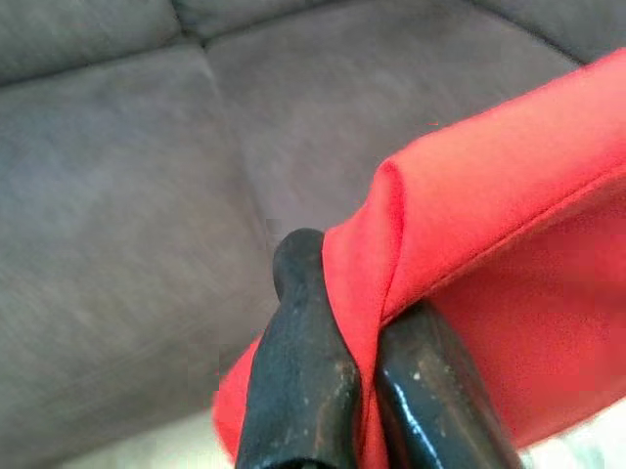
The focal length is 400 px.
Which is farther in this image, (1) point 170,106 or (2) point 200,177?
(1) point 170,106

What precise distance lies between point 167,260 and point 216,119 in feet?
0.653

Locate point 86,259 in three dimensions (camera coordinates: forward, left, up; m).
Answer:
(0.370, 0.215, -0.024)

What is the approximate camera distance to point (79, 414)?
0.408 meters

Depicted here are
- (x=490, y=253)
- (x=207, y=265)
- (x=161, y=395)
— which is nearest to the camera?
(x=490, y=253)

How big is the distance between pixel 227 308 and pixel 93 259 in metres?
0.133

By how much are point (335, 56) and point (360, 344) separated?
546 millimetres

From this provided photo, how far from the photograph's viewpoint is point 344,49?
0.549m

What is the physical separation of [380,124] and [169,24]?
0.446m

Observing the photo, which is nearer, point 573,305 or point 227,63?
point 573,305

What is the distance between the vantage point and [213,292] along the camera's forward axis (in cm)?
38.4

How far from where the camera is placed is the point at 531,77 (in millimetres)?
484

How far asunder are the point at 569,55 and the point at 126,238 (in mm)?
598

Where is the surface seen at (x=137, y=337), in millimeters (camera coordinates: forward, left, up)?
(371, 167, -98)

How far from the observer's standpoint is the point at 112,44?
2.075 feet

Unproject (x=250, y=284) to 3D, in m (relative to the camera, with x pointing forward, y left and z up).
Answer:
(0.394, 0.064, -0.051)

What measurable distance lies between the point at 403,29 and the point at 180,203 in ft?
1.351

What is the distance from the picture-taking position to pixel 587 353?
104 millimetres

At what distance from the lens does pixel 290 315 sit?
0.062 meters

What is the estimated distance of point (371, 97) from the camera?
1.556ft

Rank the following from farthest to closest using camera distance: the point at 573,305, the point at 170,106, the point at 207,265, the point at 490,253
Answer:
1. the point at 170,106
2. the point at 207,265
3. the point at 573,305
4. the point at 490,253

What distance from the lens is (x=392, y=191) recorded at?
2.60 inches
